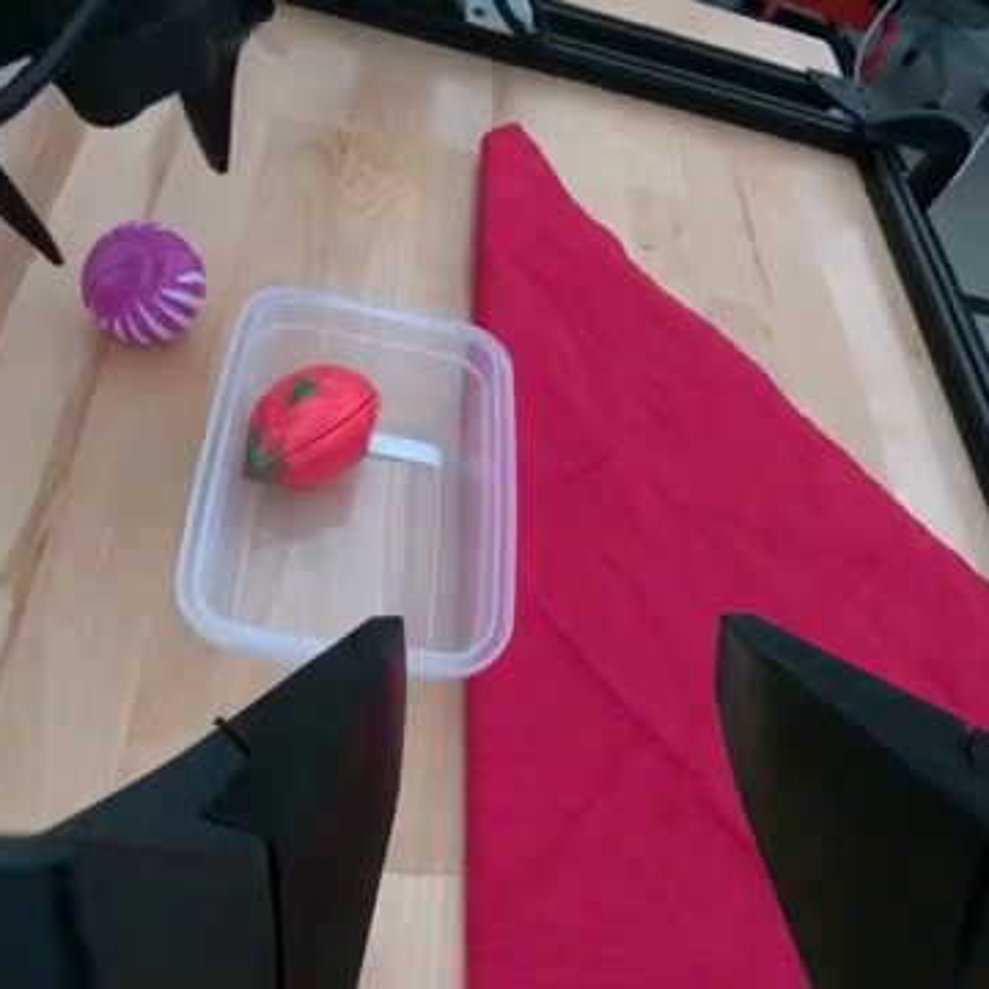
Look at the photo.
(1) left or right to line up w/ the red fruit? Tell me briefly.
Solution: Left, that's it.
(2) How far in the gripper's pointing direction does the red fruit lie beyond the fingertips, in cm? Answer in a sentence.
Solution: I'd say 25.2cm.
